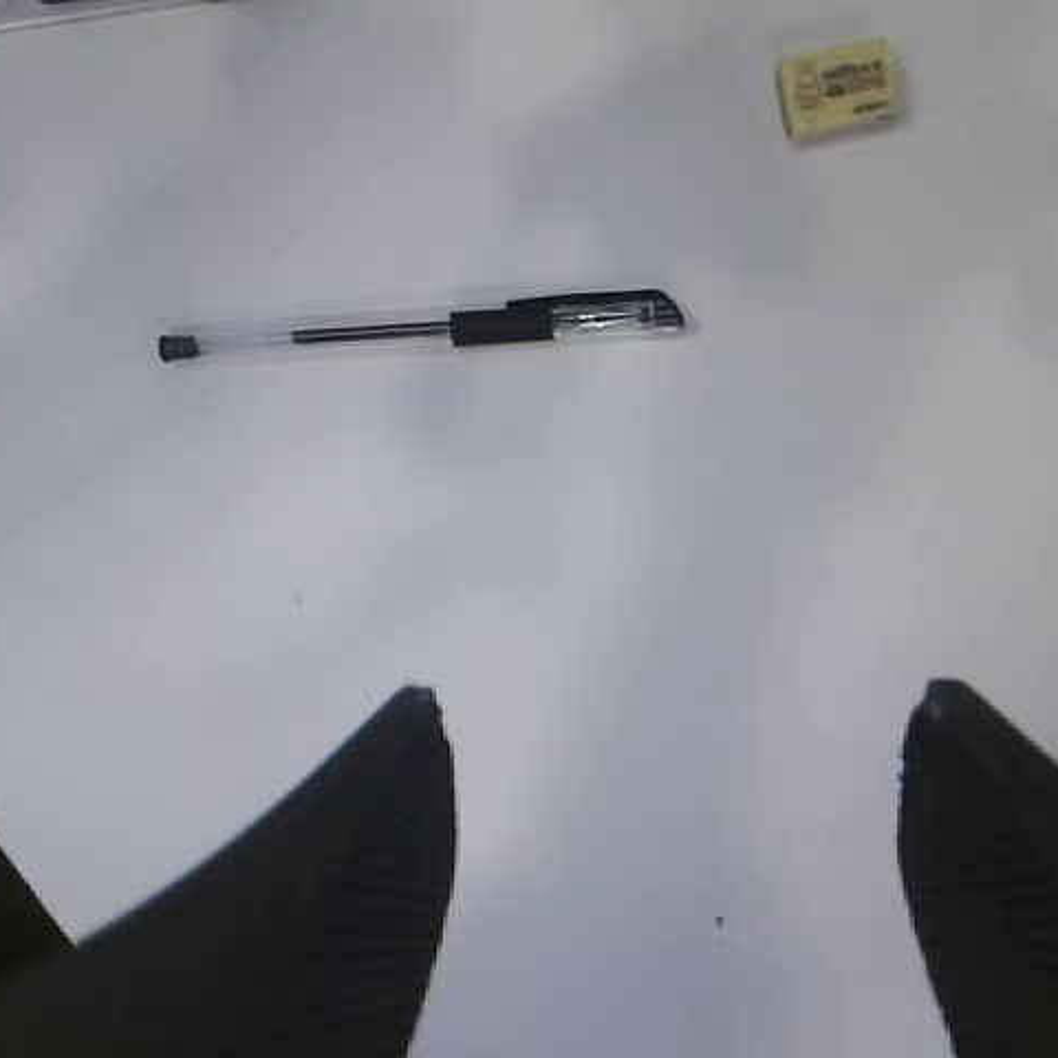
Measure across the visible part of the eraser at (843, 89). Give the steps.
Physical size ≈ 3.6 cm
Endpoints: (782, 105), (902, 75)
Apparent size = sqrt((902 - 782)^2 + (105 - 75)^2) = 124 px
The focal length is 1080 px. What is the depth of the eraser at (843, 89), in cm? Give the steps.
Distance from the camera = focal length * physical size / apparent size = 1080 * 3.6 / 124 = 31.4 cm
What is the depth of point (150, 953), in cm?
7.0
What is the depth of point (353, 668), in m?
0.323
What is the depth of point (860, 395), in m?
0.327
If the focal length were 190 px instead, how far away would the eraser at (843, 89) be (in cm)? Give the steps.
Distance from the camera = focal length * physical size / apparent size = 190 * 3.6 / 124 = 5.5 cm
